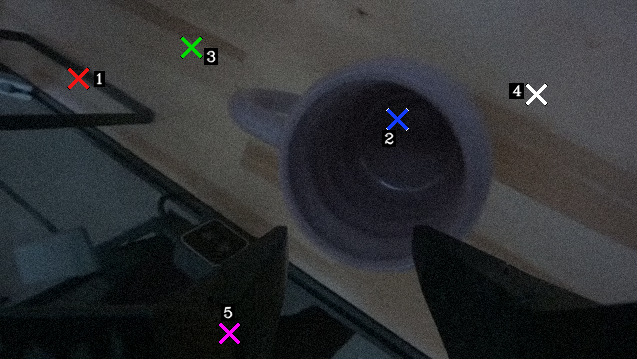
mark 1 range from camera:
338 millimetres
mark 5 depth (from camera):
57 millimetres
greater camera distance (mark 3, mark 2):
mark 3
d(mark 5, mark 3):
271 millimetres
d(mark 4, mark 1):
414 millimetres
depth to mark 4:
182 millimetres
